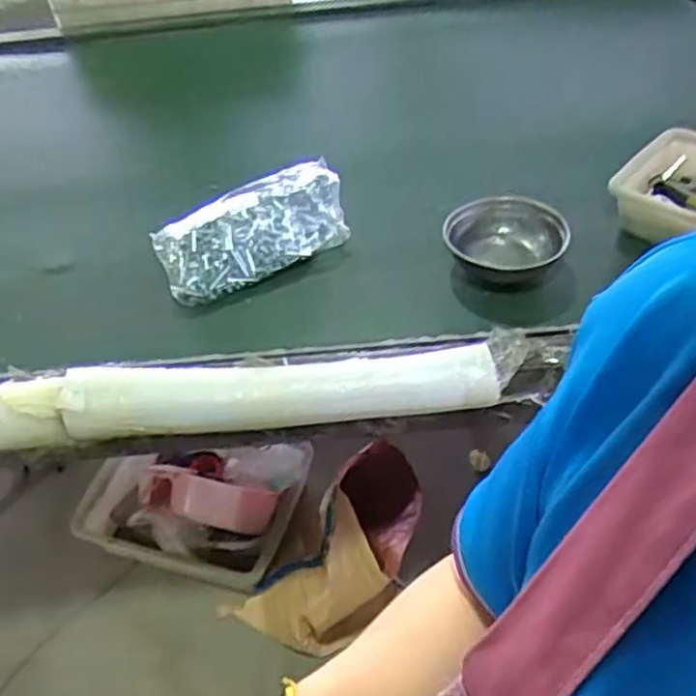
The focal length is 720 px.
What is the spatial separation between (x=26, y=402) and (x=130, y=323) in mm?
255

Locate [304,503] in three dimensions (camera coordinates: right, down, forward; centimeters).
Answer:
(-10.5, 37.0, 170.5)

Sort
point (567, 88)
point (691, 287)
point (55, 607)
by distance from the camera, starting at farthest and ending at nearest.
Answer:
point (55, 607), point (567, 88), point (691, 287)

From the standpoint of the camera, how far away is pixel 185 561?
5.138ft

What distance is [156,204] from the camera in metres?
1.25

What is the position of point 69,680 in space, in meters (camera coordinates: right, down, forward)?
(-0.592, 0.705, 1.521)

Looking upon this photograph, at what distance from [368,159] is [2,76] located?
37.94 inches

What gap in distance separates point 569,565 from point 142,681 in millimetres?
1534

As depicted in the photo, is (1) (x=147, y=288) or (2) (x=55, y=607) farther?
(2) (x=55, y=607)

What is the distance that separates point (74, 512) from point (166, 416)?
103.7 cm

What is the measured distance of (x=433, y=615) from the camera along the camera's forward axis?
0.43 meters

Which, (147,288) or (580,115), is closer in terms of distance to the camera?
(147,288)

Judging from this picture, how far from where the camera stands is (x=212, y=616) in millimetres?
1610

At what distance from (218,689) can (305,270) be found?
3.263 feet

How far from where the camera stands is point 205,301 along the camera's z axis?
3.149ft

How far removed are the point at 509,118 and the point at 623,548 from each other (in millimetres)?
1221

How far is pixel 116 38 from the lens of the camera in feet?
6.04

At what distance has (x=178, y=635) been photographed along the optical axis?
1585 mm

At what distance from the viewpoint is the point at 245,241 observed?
3.221 ft

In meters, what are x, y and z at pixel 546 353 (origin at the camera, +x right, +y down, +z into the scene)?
(0.224, 0.006, 0.806)

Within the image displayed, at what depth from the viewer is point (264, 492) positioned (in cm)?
161.1

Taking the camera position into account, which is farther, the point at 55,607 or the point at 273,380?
the point at 55,607

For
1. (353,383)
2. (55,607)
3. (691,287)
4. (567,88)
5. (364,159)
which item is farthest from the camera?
(55,607)
